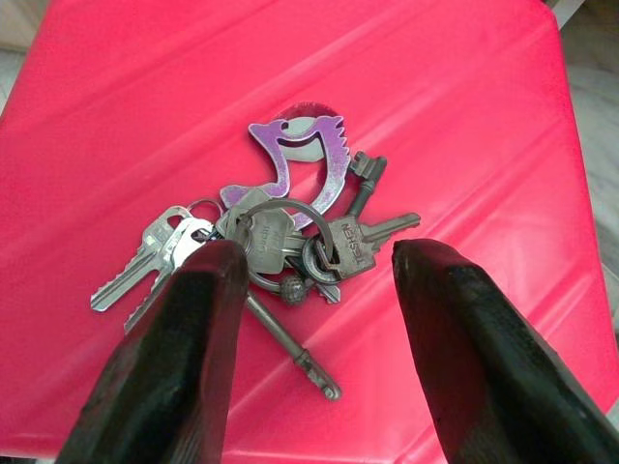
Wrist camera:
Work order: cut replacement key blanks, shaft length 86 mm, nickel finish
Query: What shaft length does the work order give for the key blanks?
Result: 86 mm
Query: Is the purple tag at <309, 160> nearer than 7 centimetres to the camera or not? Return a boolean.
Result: False
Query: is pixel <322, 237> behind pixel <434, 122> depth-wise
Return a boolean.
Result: False
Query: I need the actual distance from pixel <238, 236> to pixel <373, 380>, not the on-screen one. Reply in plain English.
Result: 6.8 centimetres
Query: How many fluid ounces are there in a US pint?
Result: 16 fluid ounces
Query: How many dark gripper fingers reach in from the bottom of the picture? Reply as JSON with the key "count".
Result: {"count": 2}
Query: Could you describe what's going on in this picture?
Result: A bunch of metal keys with a purple keychain ornament lies on a bright pinkish-red surface with some creases. Two dark gripper fingers reach in from the bottom, one on each side of the picture. A bit of pale floor shows beyond the edges of the surface.
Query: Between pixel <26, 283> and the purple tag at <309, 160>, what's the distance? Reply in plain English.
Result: Looks like 11.1 centimetres.
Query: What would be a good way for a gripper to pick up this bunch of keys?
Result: Pinch the metal ring and lift gently
